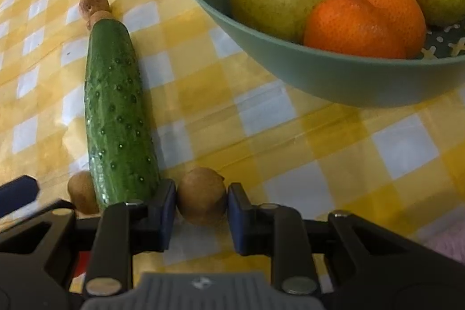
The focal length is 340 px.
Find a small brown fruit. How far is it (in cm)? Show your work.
Position in the image: (201, 188)
Edges: (201, 167), (201, 224)
Size in pixels = 224 − 167 = 57 px
Actual size ≈ 2.4 cm
Depth = focal length × actual size ÷ size in pixels = 340 × 2.4 ÷ 57 = 14.3 cm
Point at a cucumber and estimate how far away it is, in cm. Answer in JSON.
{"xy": [122, 154], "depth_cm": 16.8}
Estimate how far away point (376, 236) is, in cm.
7.1
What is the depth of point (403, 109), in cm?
15.8
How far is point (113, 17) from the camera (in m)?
0.255
